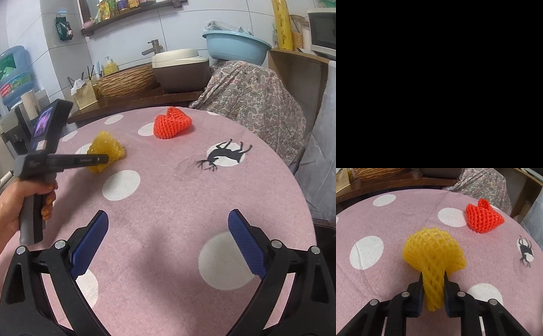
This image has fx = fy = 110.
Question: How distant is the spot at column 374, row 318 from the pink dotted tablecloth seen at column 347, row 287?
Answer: 0.110m

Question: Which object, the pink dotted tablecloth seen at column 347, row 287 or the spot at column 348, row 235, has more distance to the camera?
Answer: The spot at column 348, row 235

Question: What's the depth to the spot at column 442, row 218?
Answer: 0.214m

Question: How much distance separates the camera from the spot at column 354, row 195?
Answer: 0.332m

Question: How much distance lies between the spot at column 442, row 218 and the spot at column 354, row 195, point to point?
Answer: 0.484m

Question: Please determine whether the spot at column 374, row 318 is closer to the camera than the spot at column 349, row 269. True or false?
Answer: True

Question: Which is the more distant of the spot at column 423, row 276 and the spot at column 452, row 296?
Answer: The spot at column 423, row 276

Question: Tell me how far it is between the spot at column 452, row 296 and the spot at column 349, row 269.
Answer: 0.160m

